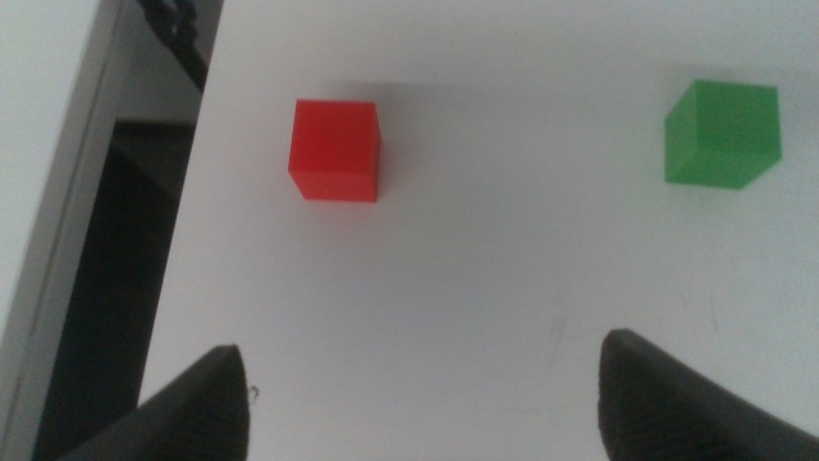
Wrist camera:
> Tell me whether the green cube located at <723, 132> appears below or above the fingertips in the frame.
above
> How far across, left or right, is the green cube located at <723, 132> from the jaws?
right: 182 mm
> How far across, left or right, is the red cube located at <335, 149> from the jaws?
left: 48 mm
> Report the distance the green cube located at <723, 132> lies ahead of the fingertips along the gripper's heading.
242 mm
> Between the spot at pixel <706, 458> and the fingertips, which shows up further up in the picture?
the fingertips
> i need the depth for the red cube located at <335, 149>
349 mm
